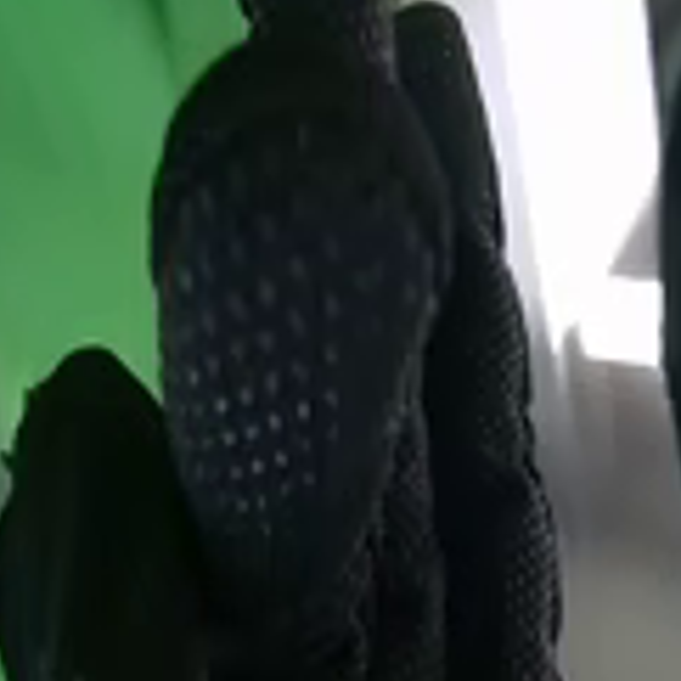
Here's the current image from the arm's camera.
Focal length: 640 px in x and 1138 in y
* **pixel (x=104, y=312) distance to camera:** 1.150 metres
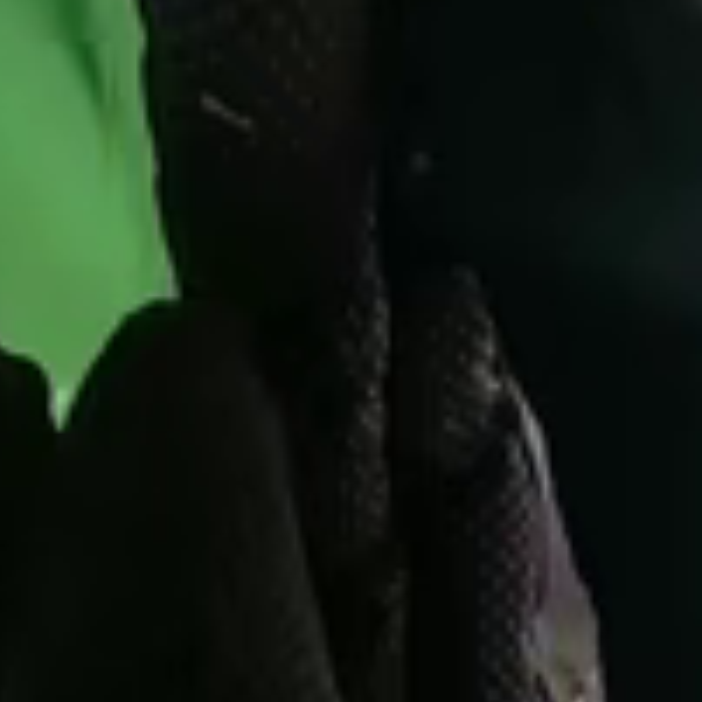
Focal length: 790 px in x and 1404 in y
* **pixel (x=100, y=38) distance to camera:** 1.198 metres
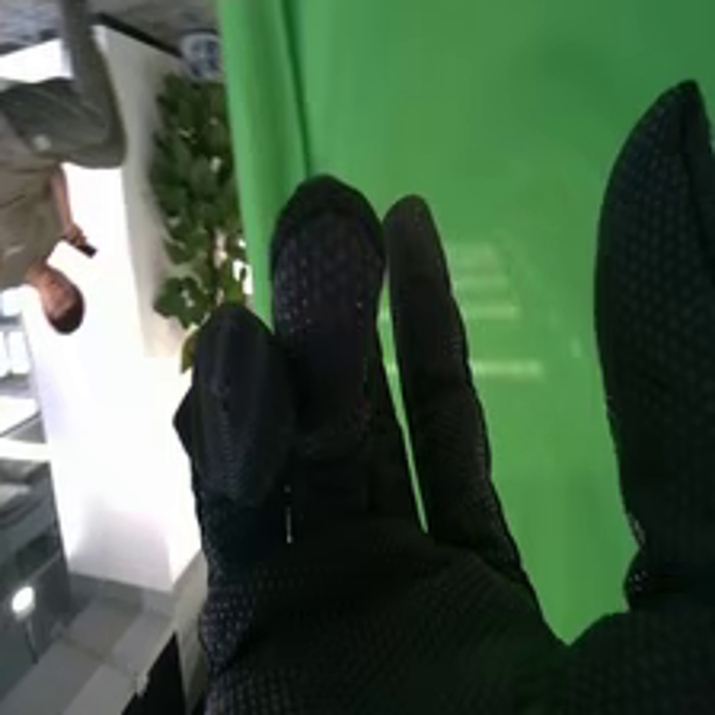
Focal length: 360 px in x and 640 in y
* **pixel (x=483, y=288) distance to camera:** 1.059 metres
